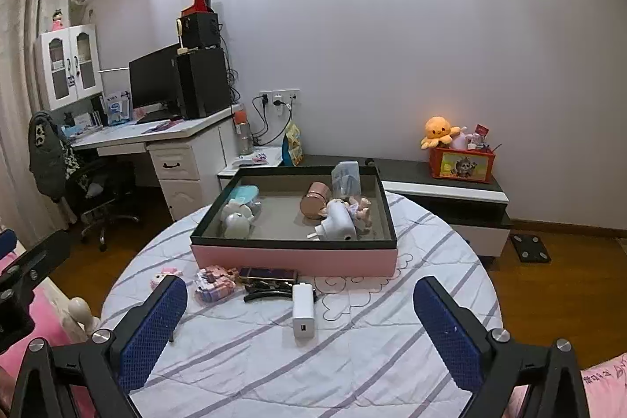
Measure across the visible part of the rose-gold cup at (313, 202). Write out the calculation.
True size ≈ 7.3 cm
Opposite edges: (307, 219), (322, 182)
Size in the image = √((322 − 307)² + (219 − 182)²) = 40 px
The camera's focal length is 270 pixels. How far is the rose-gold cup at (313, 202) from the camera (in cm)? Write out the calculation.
Depth = focal length × true size ÷ size in the image = 270 × 7.3 ÷ 40 = 49.3 cm
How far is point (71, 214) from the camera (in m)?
1.83
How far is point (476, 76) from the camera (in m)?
1.09
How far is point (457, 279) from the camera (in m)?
0.31
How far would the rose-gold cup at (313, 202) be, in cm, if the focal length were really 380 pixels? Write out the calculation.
Depth = focal length × true size ÷ size in the image = 380 × 7.3 ÷ 40 = 69.3 cm
